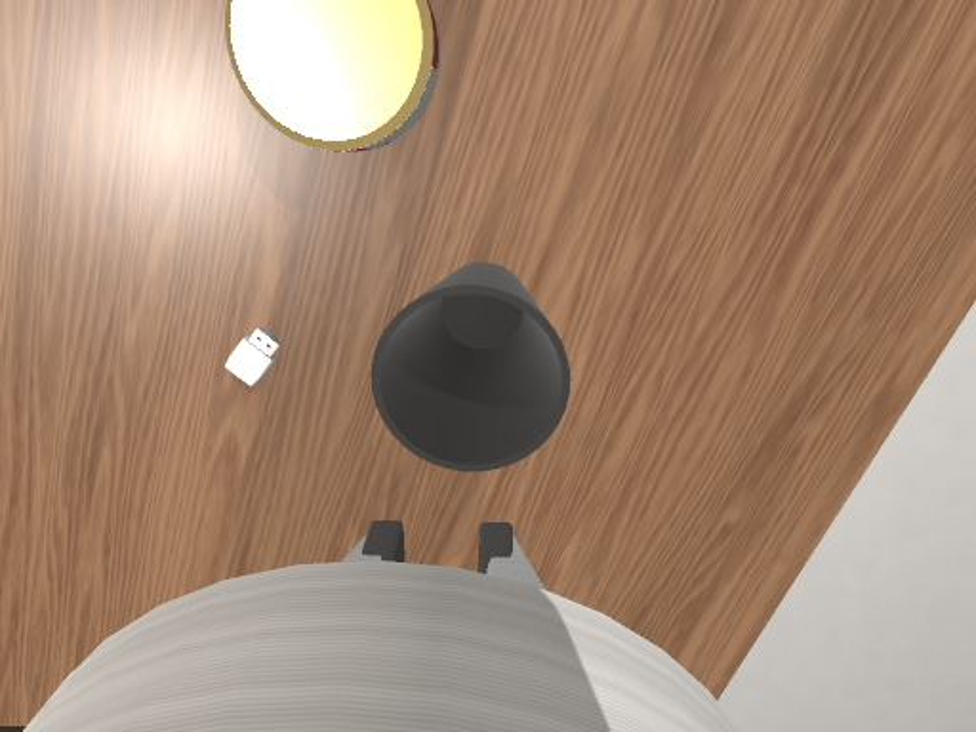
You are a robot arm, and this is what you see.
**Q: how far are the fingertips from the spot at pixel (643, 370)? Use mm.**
The gap between the jaw tips and the spot at pixel (643, 370) is about 221 millimeters.

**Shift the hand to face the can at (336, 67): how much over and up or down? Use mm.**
The end effector points straight at the can at (336, 67) after shifting 55 millimeters left and 105 millimeters up.

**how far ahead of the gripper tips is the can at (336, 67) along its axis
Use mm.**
To be level with the can at (336, 67), the gripper must still advance 168 millimeters.

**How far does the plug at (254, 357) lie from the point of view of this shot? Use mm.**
In camera coordinates, the plug at (254, 357) has a depth of 309 millimeters.

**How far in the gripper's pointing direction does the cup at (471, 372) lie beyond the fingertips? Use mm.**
Ignoring sideways offset, the cup at (471, 372) is ahead of the fingertips along the gripper's axis by 166 millimeters.

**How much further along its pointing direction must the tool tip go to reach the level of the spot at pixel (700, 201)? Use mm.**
The remaining forward travel before the fingers are even with the spot at pixel (700, 201) is 200 millimeters.

